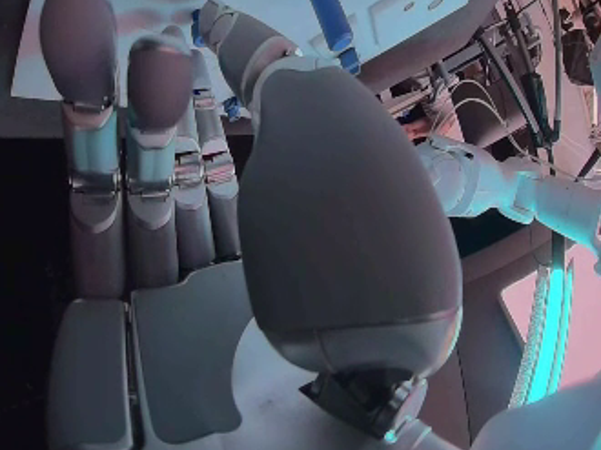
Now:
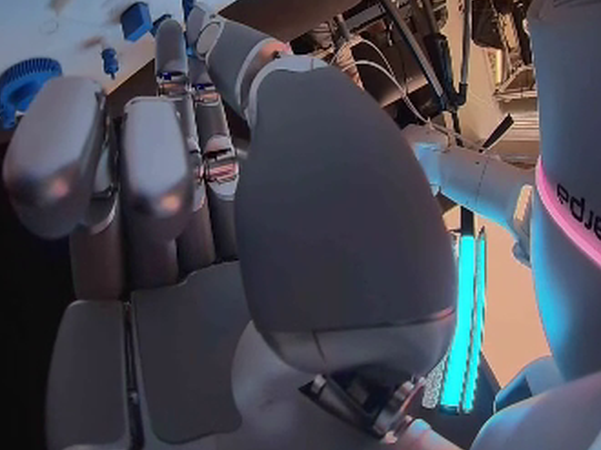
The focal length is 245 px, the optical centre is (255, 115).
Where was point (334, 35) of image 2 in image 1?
[432, 76]
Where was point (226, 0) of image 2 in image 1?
[387, 48]
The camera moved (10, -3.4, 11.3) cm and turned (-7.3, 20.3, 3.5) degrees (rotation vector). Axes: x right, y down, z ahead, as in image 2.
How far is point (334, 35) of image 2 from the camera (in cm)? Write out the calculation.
Match in image 1: (432, 76)
Lens distortion: too large to triangulate
Depth by eye ≈ 138.5 cm
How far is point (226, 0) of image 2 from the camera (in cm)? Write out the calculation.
Match in image 1: (387, 48)
Lens distortion: too large to triangulate
Depth by eye ≈ 26.0 cm
